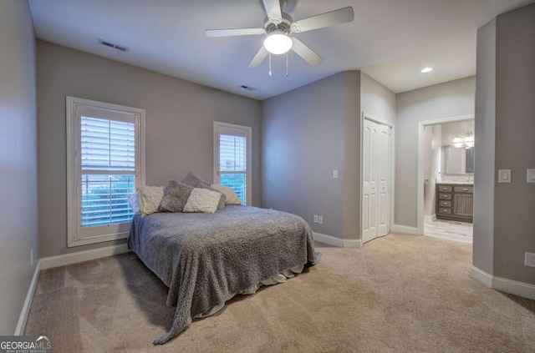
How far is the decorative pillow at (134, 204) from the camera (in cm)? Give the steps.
Endpoints: (132, 192), (136, 214)
True size ≈ 29.8 cm
Size in pixels = √((136 - 132)² + (214 - 192)²) = 22 px
Focal length ≈ 230 px
Distance = focal length · true size / size in pixels = 230 · 29.8 / 22 = 311.5 cm
